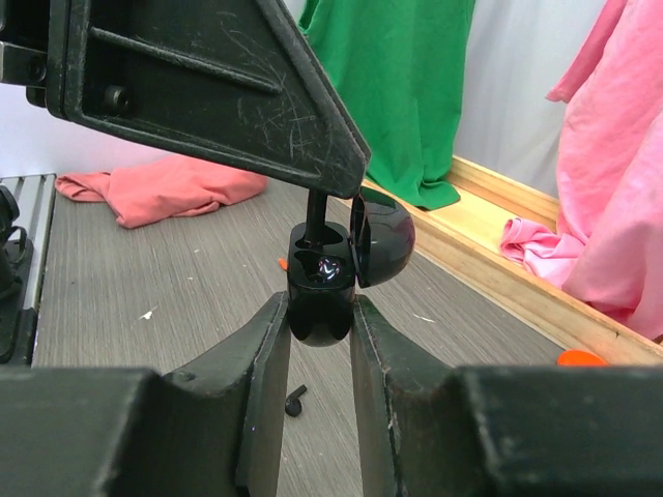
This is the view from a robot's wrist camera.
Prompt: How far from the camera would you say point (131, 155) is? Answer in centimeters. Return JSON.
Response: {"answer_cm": 68.8}

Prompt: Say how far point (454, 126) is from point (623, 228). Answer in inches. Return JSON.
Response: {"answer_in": 15.1}

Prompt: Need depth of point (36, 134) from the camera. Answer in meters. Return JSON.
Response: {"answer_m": 0.618}

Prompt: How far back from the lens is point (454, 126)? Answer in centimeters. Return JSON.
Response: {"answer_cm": 68.2}

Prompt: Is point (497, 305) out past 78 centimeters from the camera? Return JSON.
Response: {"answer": false}

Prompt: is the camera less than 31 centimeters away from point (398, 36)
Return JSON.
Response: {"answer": false}

